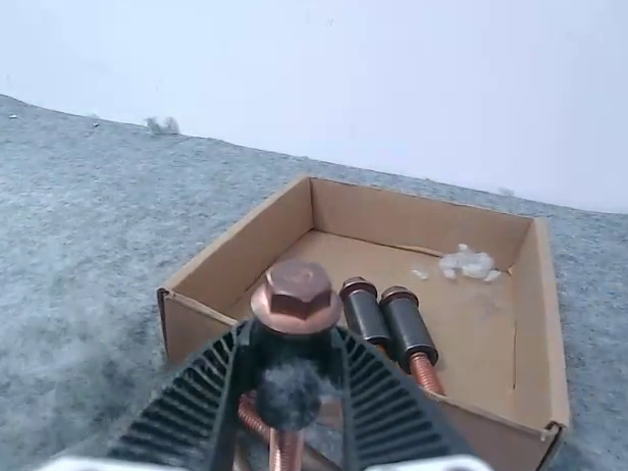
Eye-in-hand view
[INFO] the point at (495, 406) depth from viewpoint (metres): 0.189
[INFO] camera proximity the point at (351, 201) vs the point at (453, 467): point at (453, 467)
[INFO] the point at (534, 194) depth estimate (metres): 0.376
